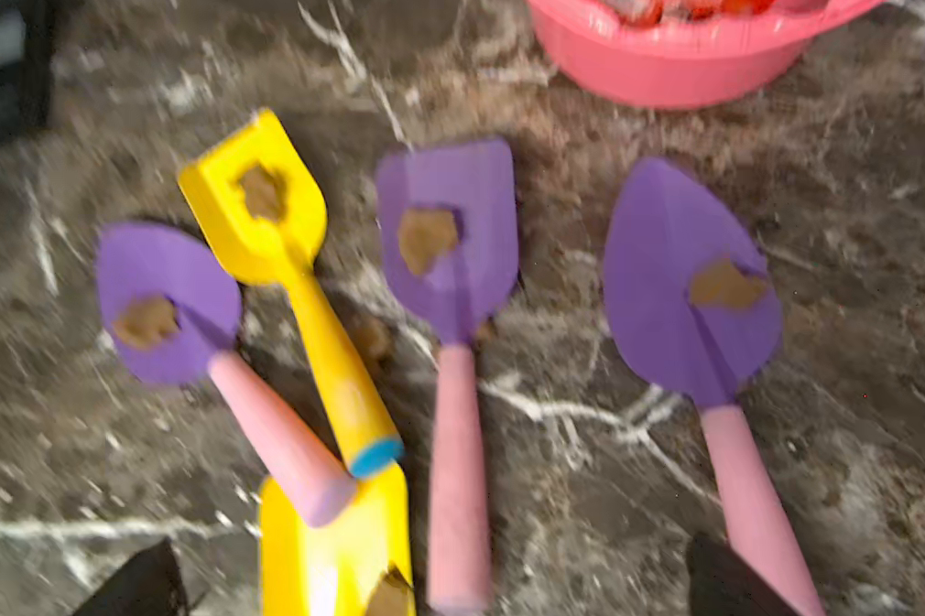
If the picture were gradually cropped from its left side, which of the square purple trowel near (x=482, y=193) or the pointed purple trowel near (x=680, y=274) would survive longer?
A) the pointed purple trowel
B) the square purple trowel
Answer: A
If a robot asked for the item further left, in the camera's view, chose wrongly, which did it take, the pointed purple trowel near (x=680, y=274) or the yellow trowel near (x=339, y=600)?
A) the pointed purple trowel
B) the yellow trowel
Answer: A
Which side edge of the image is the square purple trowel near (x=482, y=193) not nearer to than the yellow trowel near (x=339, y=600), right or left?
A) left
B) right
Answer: A
